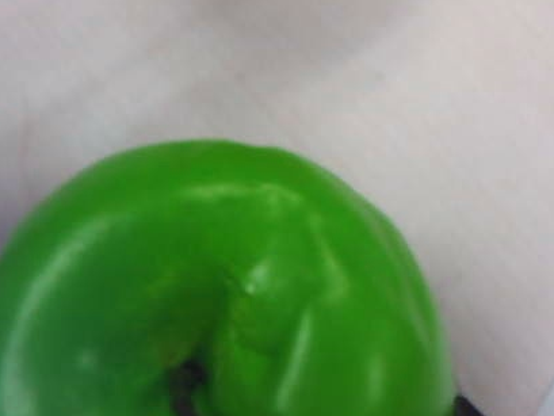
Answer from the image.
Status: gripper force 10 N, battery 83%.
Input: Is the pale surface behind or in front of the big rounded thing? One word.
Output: Behind
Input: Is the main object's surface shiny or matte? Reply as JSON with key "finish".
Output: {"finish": "shiny"}
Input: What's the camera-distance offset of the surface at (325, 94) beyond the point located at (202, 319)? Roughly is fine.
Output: ~0.07 meters.
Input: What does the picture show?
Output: A close-up of a glossy green, rounded object that looks like a bell pepper, against a plain pale surface.
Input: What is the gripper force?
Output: 10 N
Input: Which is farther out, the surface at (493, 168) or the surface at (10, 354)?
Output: The surface at (493, 168).
